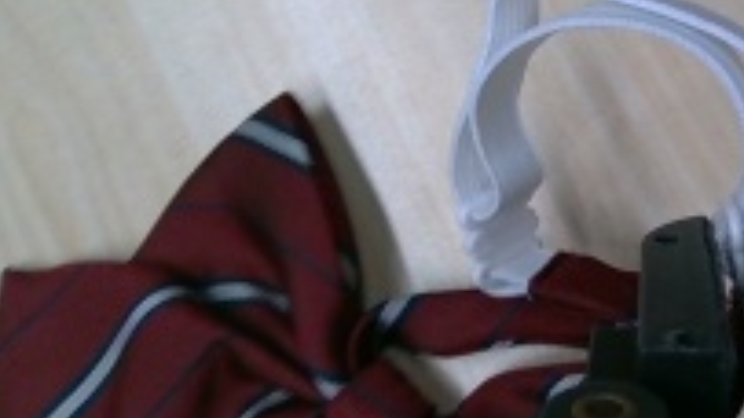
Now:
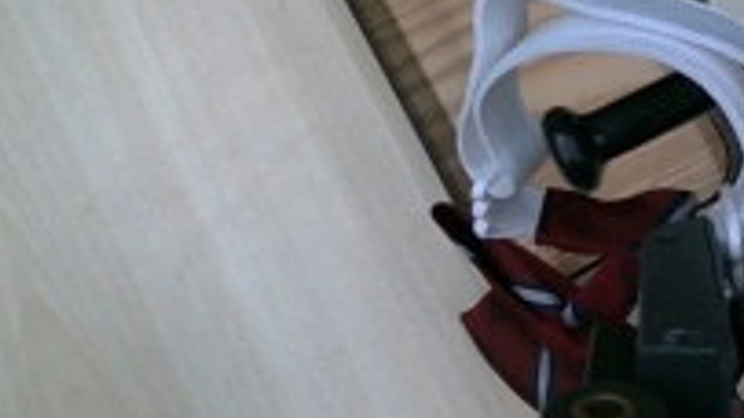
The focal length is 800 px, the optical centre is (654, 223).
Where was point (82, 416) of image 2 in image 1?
[7, 106]
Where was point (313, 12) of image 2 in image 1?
out of view
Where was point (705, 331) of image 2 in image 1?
on the gripper
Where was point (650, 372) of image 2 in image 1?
on the gripper
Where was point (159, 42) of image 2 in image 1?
out of view
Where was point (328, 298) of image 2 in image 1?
out of view
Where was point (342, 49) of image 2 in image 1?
out of view
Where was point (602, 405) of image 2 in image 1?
on the gripper
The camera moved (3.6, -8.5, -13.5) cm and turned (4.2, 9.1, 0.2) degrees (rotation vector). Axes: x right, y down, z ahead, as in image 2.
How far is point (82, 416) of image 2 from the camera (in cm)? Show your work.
Same point in image 1: (7, 106)
Lens distortion: too large to triangulate
Estimated depth ≈ 29.1 cm
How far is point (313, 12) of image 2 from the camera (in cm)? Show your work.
Same point in image 1: out of view, so can't triangulate
Estimated depth ≈ 30.6 cm
